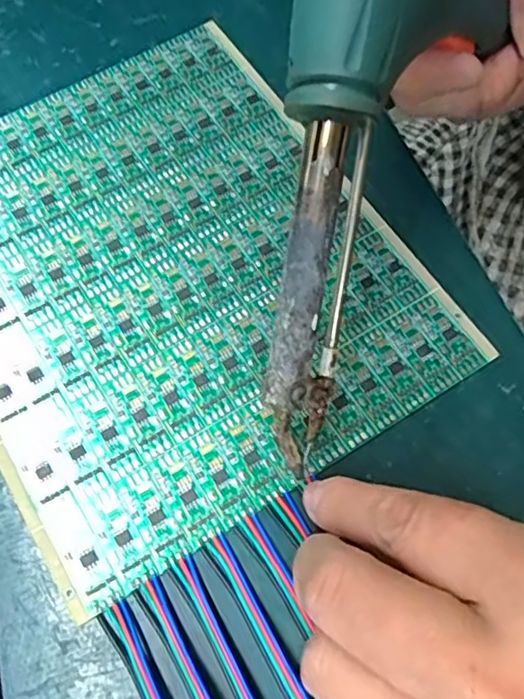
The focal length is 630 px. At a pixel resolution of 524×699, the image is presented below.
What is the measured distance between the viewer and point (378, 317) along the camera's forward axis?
0.230 metres

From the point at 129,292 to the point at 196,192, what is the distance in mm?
51

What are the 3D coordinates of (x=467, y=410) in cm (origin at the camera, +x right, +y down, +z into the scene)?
(7.0, 2.1, 21.7)

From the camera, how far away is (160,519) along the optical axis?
19.8 centimetres

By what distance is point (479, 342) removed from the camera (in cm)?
22.6

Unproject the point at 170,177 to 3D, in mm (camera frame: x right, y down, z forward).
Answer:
(-37, -70, 252)

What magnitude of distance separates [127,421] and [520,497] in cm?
13.1

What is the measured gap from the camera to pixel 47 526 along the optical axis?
0.642 ft

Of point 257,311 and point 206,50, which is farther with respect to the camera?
point 206,50

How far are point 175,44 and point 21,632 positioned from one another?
0.796ft

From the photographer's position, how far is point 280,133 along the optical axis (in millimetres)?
261

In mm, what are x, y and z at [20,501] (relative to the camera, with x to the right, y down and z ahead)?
(-78, 49, 199)

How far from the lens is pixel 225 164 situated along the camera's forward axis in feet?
0.835

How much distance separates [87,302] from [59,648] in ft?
0.381

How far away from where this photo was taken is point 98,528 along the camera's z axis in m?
0.196

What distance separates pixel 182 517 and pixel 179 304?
7.7 centimetres

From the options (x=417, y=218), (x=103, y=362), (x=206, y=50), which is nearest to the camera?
(x=103, y=362)

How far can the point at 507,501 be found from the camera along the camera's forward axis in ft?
0.670

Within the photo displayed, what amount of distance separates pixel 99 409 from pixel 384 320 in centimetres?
10.6

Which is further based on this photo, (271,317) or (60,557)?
(271,317)

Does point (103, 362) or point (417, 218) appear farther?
point (417, 218)

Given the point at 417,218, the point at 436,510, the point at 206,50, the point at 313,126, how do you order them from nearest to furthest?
the point at 436,510 < the point at 313,126 < the point at 417,218 < the point at 206,50

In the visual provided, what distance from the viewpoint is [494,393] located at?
8.64 inches
